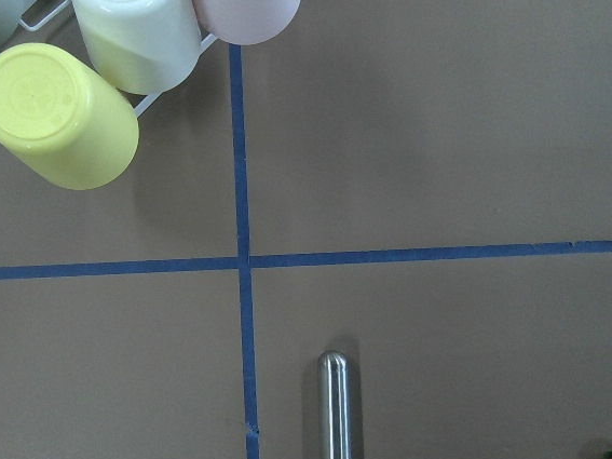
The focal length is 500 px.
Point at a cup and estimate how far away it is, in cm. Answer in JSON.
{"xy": [54, 113], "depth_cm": 25.1}
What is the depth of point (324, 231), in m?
0.405
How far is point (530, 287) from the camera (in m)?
0.404
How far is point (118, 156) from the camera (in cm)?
30.7
